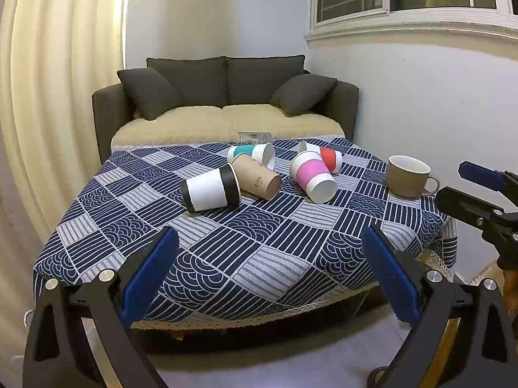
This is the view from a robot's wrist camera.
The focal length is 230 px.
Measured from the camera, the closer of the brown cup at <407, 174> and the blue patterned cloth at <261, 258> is the blue patterned cloth.
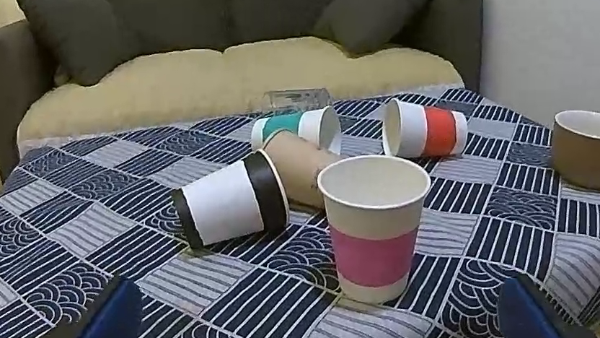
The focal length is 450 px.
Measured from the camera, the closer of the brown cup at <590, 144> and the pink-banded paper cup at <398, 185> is the pink-banded paper cup.
